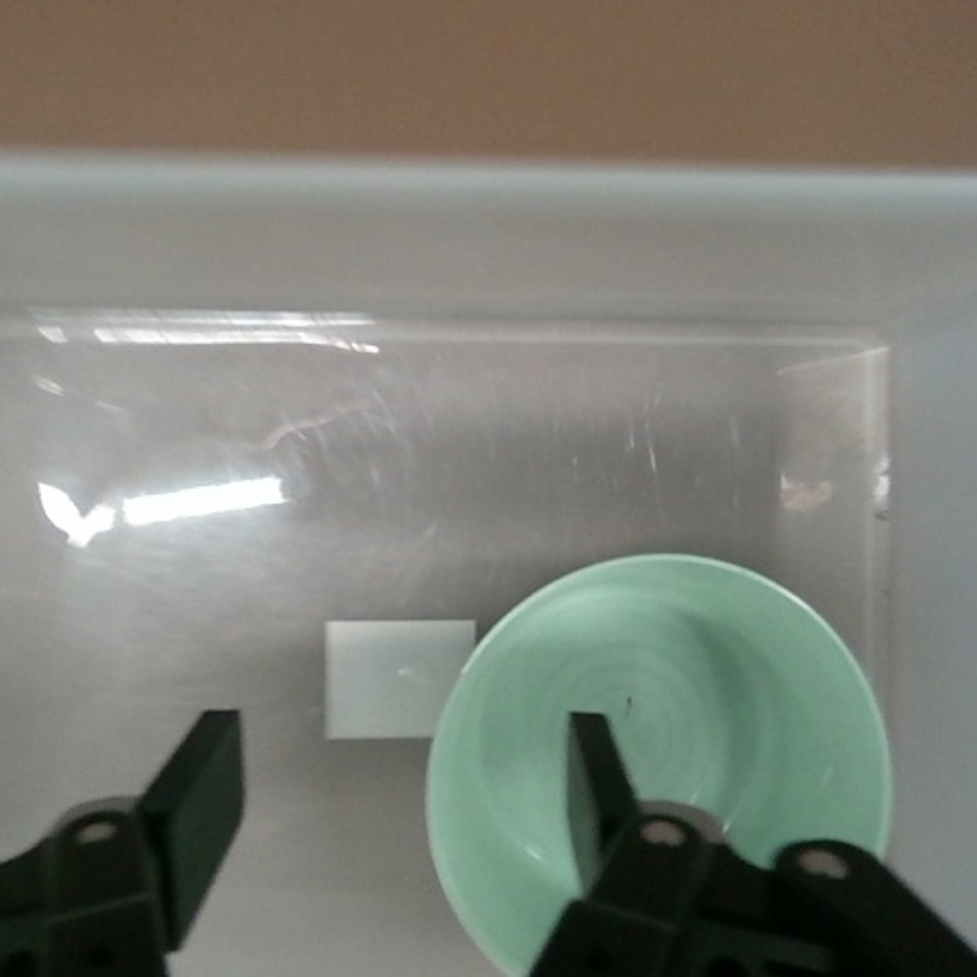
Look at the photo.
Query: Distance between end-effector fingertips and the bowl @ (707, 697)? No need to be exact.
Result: 13 cm.
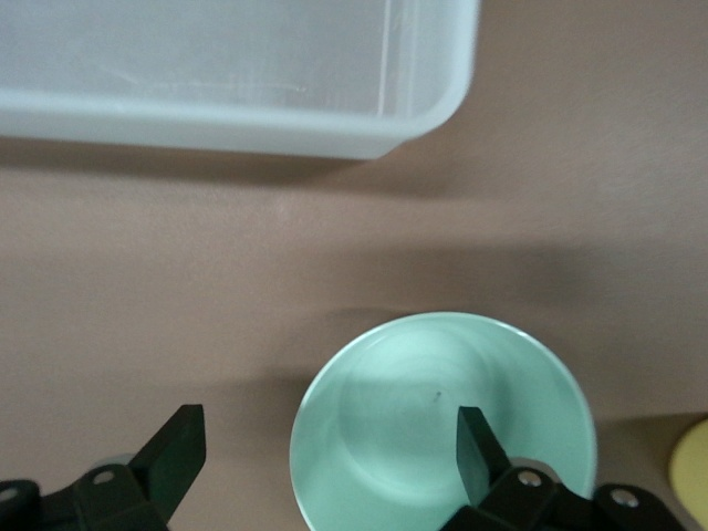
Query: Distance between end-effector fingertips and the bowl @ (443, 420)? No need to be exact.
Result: 7 cm.
